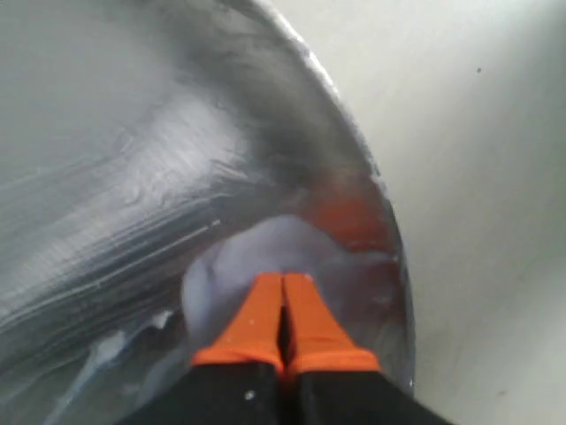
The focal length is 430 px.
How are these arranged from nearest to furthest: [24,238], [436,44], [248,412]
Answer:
[248,412], [24,238], [436,44]

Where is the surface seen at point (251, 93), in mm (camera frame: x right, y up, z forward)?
(-8, 27, 119)

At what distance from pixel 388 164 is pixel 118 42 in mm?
83

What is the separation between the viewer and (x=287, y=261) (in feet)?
0.414

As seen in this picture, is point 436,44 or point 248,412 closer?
point 248,412

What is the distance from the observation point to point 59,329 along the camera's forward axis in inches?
4.41

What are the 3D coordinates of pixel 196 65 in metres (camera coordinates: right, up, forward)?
(-0.022, 0.033, 0.115)

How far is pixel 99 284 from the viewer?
0.114 m

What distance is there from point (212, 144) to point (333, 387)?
0.072m

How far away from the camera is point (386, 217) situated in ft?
0.422

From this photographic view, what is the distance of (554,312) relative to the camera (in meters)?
0.156

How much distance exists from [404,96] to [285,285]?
2.75 inches

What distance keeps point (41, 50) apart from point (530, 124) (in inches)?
5.82

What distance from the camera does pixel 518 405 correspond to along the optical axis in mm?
155

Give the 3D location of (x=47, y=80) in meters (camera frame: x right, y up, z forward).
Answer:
(-0.057, 0.027, 0.106)

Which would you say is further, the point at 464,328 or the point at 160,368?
the point at 464,328

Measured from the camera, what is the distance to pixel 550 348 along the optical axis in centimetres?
15.7

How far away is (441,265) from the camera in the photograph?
0.467 ft

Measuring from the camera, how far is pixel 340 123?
124 mm

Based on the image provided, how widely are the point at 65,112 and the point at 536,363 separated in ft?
0.562

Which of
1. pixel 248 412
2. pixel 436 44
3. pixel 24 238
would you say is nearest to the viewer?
pixel 248 412

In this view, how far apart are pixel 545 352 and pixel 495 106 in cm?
8.9

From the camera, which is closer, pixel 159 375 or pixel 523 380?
pixel 159 375
